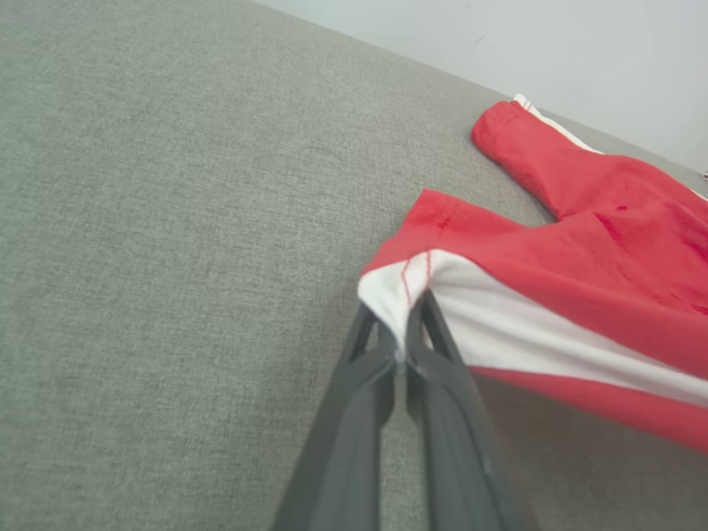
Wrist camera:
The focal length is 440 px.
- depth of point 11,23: 24.3 cm
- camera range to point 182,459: 13.4 cm
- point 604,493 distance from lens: 17.0 cm
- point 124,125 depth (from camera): 21.2 cm
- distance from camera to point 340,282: 19.2 cm
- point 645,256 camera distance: 24.9 cm
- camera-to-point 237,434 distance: 14.3 cm
